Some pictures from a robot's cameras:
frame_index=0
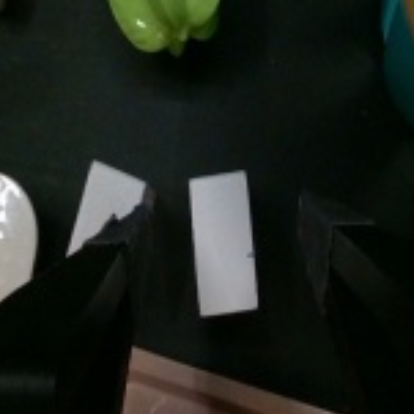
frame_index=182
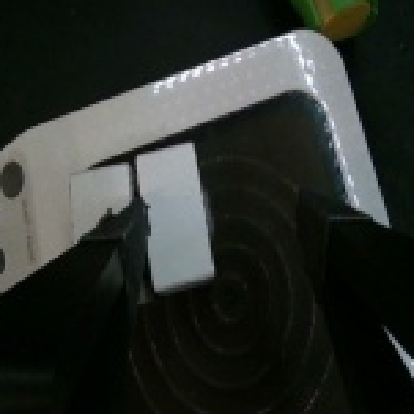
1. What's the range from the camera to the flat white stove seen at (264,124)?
18.5 cm
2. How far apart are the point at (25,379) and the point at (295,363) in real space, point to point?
12.4 cm
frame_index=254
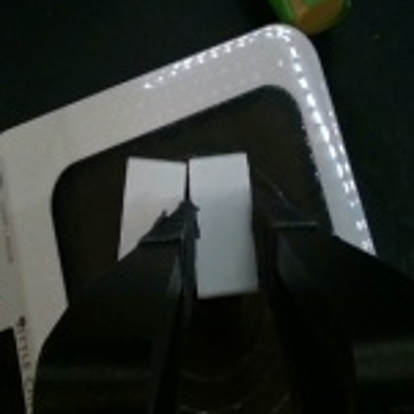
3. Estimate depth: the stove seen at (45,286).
17.9 cm
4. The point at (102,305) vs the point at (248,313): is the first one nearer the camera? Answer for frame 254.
yes
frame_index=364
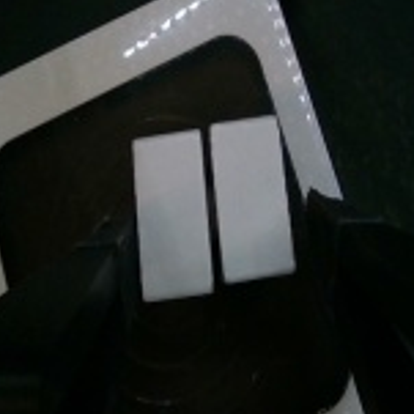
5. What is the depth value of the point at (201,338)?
16.1 cm
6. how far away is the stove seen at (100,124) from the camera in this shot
16.6 cm
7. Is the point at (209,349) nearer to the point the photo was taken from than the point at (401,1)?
yes
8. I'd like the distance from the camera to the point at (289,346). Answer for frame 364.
15.9 cm
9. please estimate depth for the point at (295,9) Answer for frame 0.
17.5 cm
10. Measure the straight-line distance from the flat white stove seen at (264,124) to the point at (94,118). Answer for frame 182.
7.3 cm
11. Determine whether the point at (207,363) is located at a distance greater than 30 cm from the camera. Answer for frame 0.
no
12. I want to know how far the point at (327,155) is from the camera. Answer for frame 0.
17.0 cm
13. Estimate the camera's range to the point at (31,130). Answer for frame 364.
16.4 cm
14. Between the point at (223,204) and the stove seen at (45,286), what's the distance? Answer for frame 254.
8.4 cm
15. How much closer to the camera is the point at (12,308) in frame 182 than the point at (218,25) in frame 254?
12.9 cm
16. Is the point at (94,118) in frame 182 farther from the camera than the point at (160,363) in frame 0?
yes
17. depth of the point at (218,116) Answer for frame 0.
17.3 cm
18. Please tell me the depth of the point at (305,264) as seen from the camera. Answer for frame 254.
9.8 cm
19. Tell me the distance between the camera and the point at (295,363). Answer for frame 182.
17.5 cm
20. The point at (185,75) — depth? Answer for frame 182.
18.5 cm
